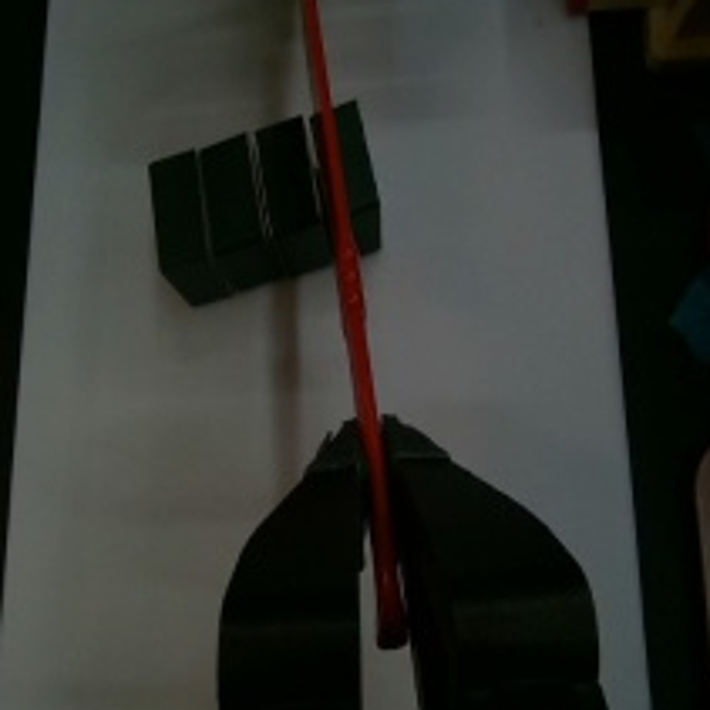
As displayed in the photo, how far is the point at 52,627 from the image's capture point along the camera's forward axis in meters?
0.226

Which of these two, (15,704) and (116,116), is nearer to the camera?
(15,704)

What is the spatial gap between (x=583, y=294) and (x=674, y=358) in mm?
44

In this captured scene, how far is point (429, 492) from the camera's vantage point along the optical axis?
0.098 m

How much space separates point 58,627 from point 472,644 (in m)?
0.223

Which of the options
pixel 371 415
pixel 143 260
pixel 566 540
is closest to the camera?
pixel 371 415

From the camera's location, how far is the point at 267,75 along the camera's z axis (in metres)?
0.262

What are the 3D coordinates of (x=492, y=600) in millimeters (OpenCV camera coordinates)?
(19, 25, 72)

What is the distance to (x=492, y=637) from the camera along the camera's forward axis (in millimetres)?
70

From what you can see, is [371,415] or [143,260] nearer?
[371,415]

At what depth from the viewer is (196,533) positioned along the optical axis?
229 mm

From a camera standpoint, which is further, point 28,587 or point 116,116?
point 116,116

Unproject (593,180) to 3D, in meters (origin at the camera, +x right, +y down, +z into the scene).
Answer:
(0.110, -0.060, 0.243)

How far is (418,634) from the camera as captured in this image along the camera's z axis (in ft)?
0.350

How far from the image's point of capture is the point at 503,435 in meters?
0.227

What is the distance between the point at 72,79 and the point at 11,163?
0.144 ft

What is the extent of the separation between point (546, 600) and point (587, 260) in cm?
19.2

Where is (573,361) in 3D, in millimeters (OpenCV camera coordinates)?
(96, 2, 230)

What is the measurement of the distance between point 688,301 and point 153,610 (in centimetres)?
25.6

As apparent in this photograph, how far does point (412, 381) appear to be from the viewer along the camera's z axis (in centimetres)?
23.3

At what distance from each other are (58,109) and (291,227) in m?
0.146

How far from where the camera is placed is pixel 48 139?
265 millimetres

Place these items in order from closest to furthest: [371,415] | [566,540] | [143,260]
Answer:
[371,415]
[566,540]
[143,260]
